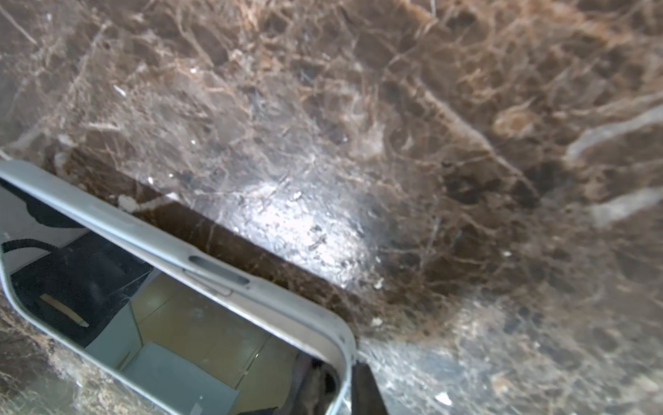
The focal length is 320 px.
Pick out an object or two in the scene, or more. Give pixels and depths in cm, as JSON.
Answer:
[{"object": "pale grey phone case", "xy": [160, 235], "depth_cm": 10.9}]

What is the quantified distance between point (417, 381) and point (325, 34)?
0.343 ft

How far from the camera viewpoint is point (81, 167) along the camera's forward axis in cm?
12.1

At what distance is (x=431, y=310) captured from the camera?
97mm

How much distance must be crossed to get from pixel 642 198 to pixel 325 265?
83mm

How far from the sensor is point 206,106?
9.8 cm

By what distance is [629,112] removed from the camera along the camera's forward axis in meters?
0.068

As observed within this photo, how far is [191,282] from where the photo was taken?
0.324 feet

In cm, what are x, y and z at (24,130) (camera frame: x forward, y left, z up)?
(12.4, 11.8, 2.8)

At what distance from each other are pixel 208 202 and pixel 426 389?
0.095m

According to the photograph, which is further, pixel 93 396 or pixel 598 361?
pixel 93 396

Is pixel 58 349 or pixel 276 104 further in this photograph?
pixel 58 349

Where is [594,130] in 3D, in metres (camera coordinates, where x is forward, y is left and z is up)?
(0.071, -0.060, 0.017)

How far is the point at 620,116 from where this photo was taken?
6.9cm

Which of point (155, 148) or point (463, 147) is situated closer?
point (463, 147)

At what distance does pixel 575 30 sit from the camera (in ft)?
0.217

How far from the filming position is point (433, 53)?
2.97 inches

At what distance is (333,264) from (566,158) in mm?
68
